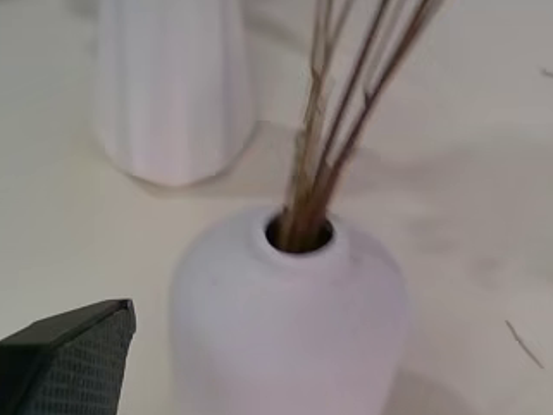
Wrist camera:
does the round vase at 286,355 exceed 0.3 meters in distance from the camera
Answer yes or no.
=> no
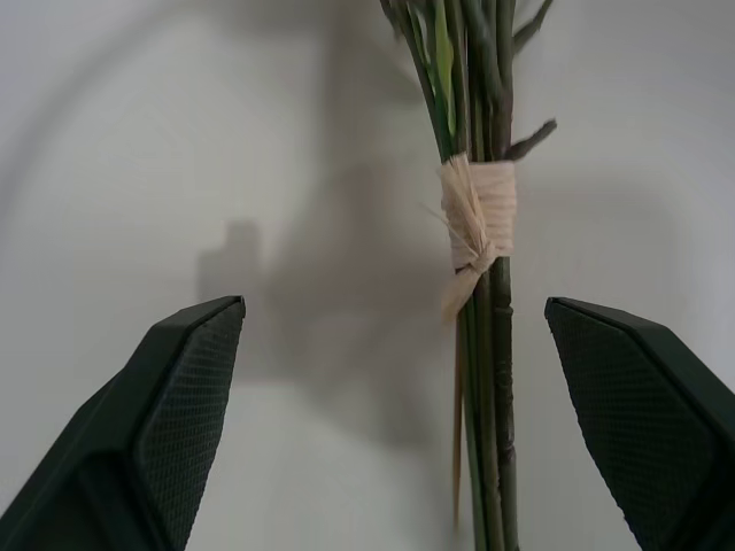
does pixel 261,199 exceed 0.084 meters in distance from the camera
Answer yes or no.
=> yes
